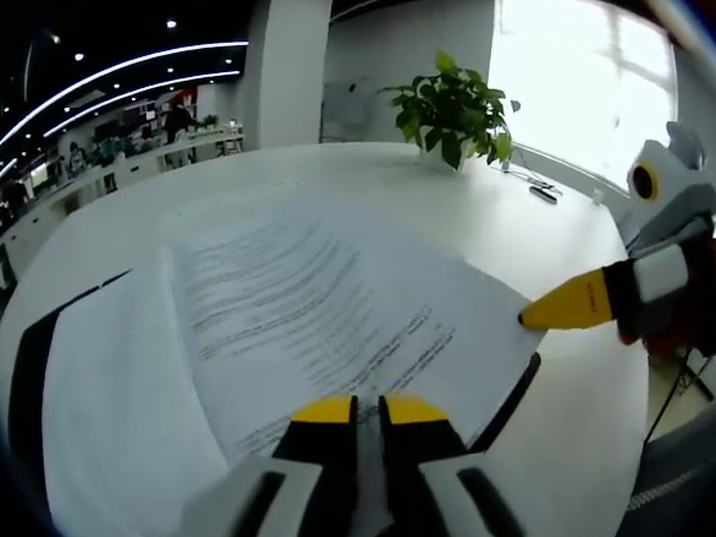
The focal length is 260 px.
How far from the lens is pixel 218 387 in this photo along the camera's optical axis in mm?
114

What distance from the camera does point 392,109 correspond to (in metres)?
2.481

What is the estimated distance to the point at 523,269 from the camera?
0.254m

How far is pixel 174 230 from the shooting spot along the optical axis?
29.0cm

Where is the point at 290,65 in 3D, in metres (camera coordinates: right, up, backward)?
(-0.733, 2.122, -1.998)

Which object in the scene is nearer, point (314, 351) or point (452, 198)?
point (314, 351)

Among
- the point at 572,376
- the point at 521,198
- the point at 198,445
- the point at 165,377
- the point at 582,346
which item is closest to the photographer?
the point at 198,445

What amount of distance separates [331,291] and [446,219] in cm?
24.1

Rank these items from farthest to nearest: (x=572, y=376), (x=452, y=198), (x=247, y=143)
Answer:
1. (x=247, y=143)
2. (x=452, y=198)
3. (x=572, y=376)

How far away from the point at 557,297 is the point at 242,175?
612 millimetres

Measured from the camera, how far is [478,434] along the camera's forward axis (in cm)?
10.5

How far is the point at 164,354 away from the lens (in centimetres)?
12.5

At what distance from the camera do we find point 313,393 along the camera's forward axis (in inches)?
4.69

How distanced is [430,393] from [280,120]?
287.5 cm

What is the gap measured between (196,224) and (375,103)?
301.7 cm

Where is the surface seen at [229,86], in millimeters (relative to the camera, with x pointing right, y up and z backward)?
(-3317, 4631, -4690)

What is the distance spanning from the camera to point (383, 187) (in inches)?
18.25

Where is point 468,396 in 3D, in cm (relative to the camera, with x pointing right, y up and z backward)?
(5.7, -6.7, -11.4)

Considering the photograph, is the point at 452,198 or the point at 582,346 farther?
the point at 452,198

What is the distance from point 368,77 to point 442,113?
277.5 centimetres

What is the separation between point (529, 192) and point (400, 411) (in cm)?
83.5

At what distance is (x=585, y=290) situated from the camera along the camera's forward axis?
0.081m

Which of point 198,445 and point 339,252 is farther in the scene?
point 339,252
